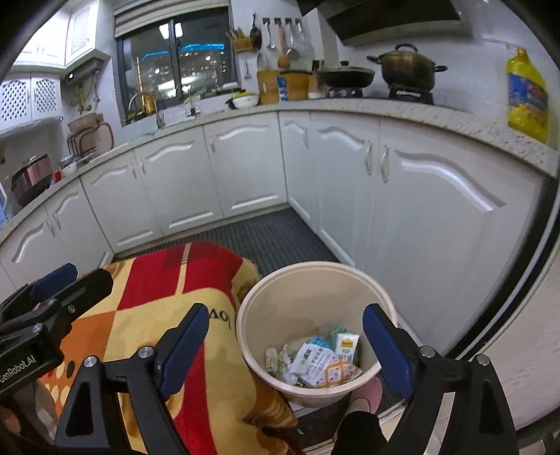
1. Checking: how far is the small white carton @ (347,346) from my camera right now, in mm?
403
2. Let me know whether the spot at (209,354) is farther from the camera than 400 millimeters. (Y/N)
N
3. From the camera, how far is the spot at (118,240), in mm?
1278
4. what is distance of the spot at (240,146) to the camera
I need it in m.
1.286
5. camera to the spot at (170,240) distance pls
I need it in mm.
1422
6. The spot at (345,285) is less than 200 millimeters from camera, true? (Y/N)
N
